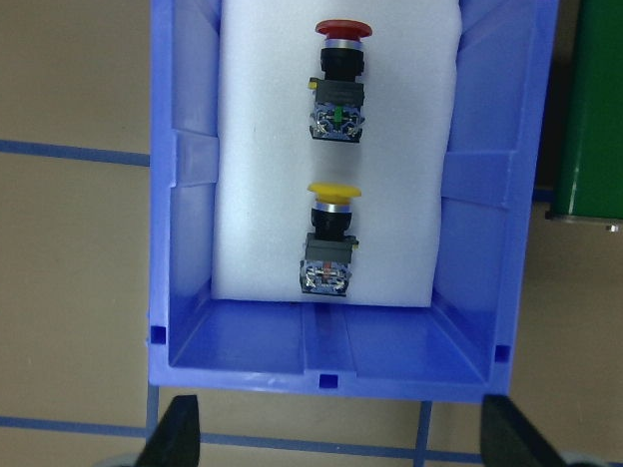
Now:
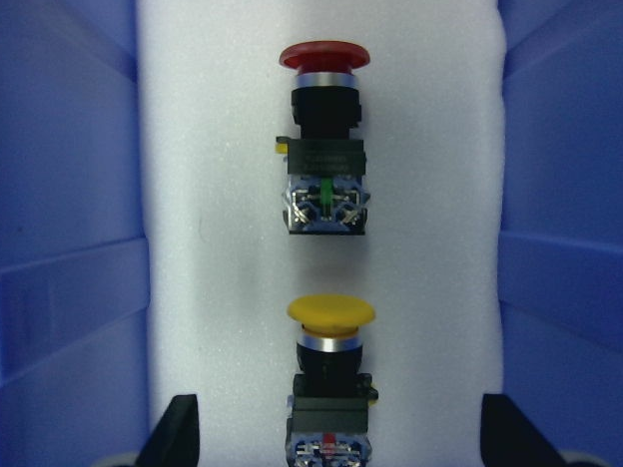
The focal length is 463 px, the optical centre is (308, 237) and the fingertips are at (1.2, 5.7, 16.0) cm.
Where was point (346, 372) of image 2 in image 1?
[340, 228]
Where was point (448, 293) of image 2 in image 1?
[409, 190]
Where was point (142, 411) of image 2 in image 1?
[208, 249]
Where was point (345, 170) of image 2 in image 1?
[351, 101]
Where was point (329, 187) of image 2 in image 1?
[340, 111]
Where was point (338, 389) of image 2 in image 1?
[335, 237]
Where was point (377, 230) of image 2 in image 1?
[368, 145]
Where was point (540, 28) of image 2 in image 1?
[482, 19]
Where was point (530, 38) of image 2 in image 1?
[476, 25]
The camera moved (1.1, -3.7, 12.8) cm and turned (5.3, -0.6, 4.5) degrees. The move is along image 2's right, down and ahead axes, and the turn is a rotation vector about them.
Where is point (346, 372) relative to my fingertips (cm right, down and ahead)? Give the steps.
Same point in image 1: (340, 228)
Lens distortion: small
Without the rotation = (340, 228) rotated by (-5.3, 0.6, -4.5) degrees = (346, 268)
Parallax in y = 268 - 372 = -104 px
Pixels from centre = 268 - 237 = 31 px
Depth = (focal length * move down - pixels from centre * move ahead) / parallax = (463 * (-3.7) - 31 * 12.8) / (-104) = (-1713.1 - 396.8) / (-104) = -2109.9 / (-104) = 20.3 cm
Right of the camera = (x - centre x) * depth / focal length = (346 - 308) * 20.3 / 463 = 1.7 cm
Down from the camera = (y - centre y) * depth / focal length = (372 - 237) * 20.3 / 463 = 5.9 cm
From the fingertips = (right, down, depth) - fingertips = (1.7, 5.9, 20.3) - (1.2, 5.7, 16.0) = (0.5, 0.2, 4.3) cm
Between the fingers? no
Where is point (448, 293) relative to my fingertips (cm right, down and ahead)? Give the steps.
Same point in image 1: (409, 190)
Lens distortion: small
Without the rotation = (409, 190) rotated by (-5.3, 0.6, -4.5) degrees = (411, 225)
Parallax in y = 225 - 293 = -68 px
Pixels from centre = 225 - 237 = -12 px
Depth = (focal length * move down - pixels from centre * move ahead) / parallax = (463 * (-3.7) - (-12) * 12.8) / (-68) = (-1713.1 - (-153.6)) / (-68) = -1559.5 / (-68) = 22.9 cm
Right of the camera = (x - centre x) * depth / focal length = (448 - 308) * 22.9 / 463 = 6.9 cm
Down from the camera = (y - centre y) * depth / focal length = (293 - 237) * 22.9 / 463 = 2.8 cm
From the fingertips = (right, down, depth) - fingertips = (6.9, 2.8, 22.9) - (1.2, 5.7, 16.0) = (5.7, -2.9, 6.9) cm
Between the fingers? no
